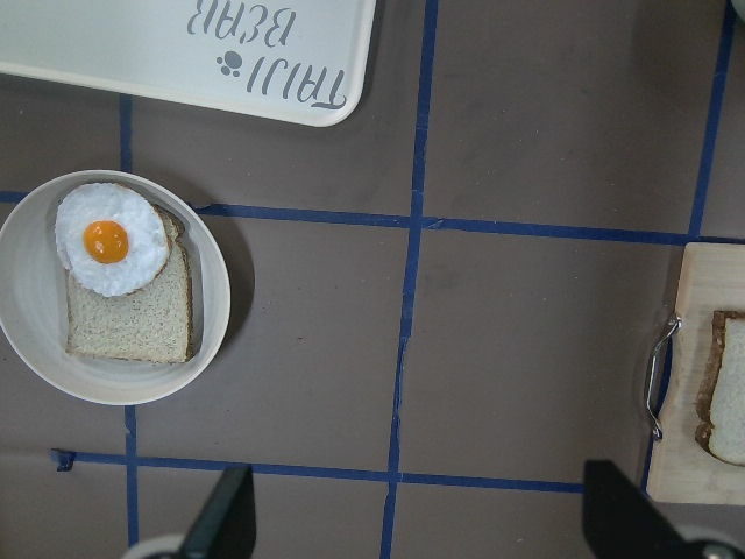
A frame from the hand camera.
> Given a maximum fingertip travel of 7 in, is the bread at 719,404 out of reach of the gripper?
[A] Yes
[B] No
A
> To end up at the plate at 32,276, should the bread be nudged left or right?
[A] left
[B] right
A
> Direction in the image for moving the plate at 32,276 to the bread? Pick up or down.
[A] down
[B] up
A
